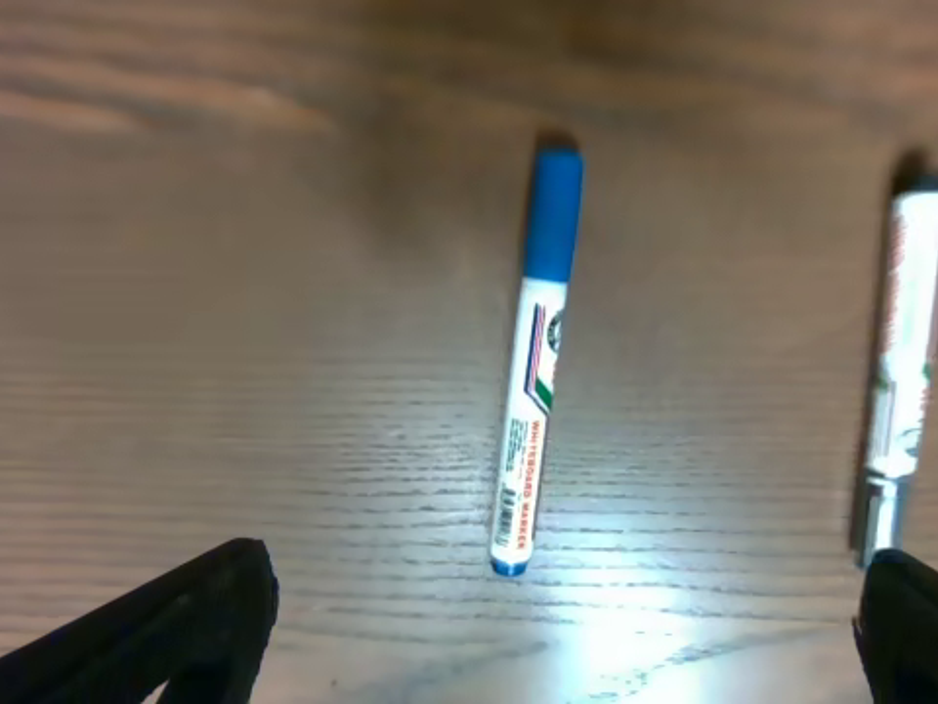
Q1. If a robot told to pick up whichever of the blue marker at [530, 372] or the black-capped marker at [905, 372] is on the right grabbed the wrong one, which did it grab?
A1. the blue marker

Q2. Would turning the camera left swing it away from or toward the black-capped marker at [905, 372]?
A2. away from

